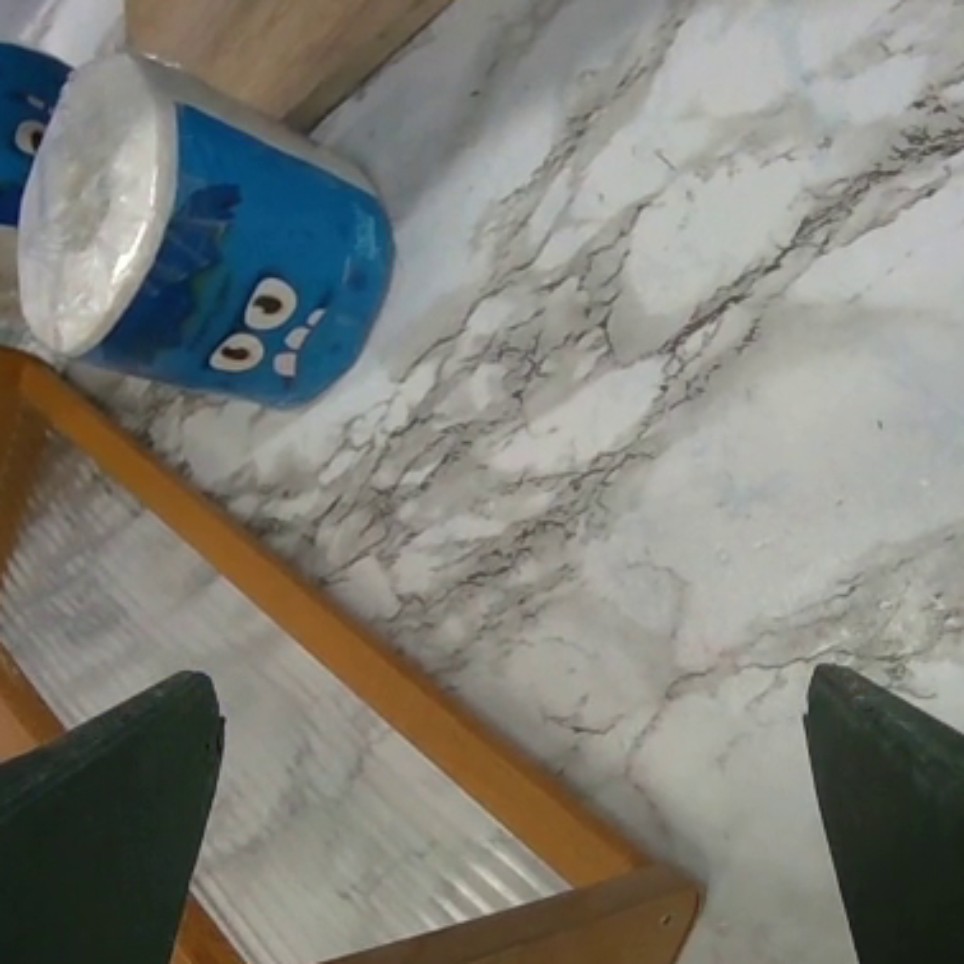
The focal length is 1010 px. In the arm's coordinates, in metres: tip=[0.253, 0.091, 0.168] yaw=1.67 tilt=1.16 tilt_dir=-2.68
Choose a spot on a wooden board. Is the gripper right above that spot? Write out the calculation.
Wooden board: pixel (284, 24)
Spot straight below the gripper: (894, 696)
Gap right in the image ≈ -0.247 m
Gap up in the image ≈ 0.305 m
Image right, in the arm's axes = (cos(yaw), sin(yaw)) = (cos(1.67), sin(1.67)) = (-0.099, 0.995)
Image up, in the arm's axes = (-sin(yaw), cos(yaw)) = (-0.995, -0.099)
Move = gap right · image right + gap up · image up = -0.247 · (-0.099, 0.995) + 0.305 · (-0.995, -0.099) = (-0.279, -0.276) m
Goal = tip + move = (0.253, 0.091) + (-0.279, -0.276) = (-0.026, -0.185) m
Length of the move = √((-0.279)² + (-0.276)²) = 0.392 m
Lined up (within 0.02 m)? 0.392 ≥ 0.02, so no
